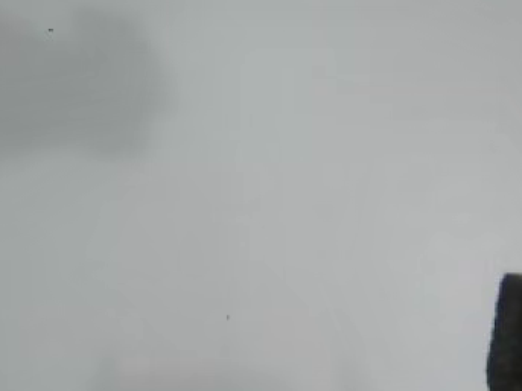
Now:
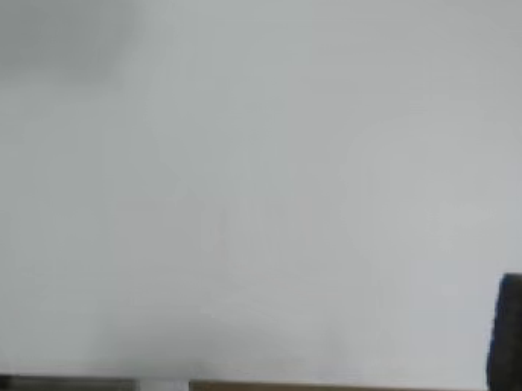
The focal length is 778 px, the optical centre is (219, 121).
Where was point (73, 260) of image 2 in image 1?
out of view
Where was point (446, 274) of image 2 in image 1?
out of view
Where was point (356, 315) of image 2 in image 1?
out of view
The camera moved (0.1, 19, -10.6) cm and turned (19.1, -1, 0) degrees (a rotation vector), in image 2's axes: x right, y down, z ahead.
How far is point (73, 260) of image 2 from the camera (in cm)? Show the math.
Same point in image 1: out of view, so can't triangulate
Depth ≈ 34.2 cm
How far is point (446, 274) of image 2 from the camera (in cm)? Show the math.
Same point in image 1: out of view, so can't triangulate
Depth ≈ 33.9 cm
